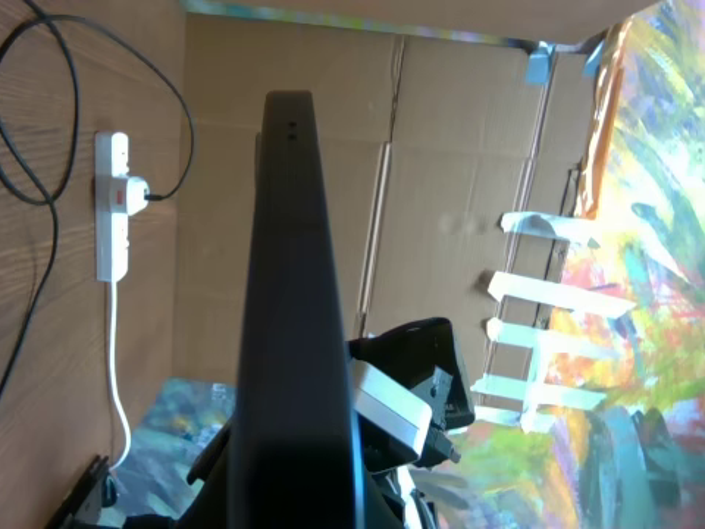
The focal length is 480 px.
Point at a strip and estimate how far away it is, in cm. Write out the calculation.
Location: (572, 299)
Edge pixels: (490, 284), (634, 306)
Span in the image = √((634 - 490)² + (306 - 284)²) = 146 px
Physical span ≈ 34.3 cm
Depth = focal length · physical span / span in the image = 480 · 34.3 / 146 = 112.8 cm
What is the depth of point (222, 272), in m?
1.092
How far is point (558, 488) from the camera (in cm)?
121.2
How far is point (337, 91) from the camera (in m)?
0.984
